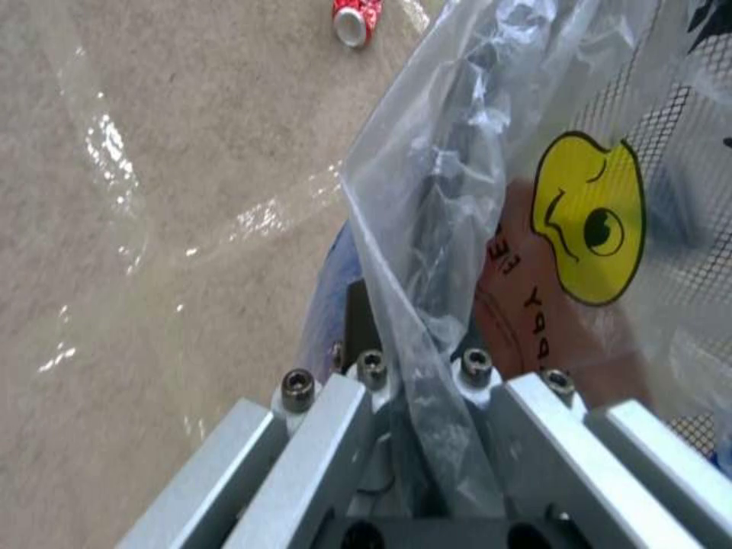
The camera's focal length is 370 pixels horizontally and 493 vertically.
1. Checking: how far is the spot at pixel (259, 44) from my camera right now?
56.8 cm
2. Checking: how far is the spot at pixel (624, 374) from my camera right now?
19.6 cm
3. Checking: how far is the spot at pixel (64, 464) from my camera right now?
34.7 cm
4. Checking: how far is the spot at pixel (203, 427) from my camera right now?
39.0 cm
5. Checking: how far is the spot at pixel (693, 354) from my camera right now?
17.7 cm
6. Checking: how far is the spot at pixel (27, 77) from my camera right now?
45.3 cm
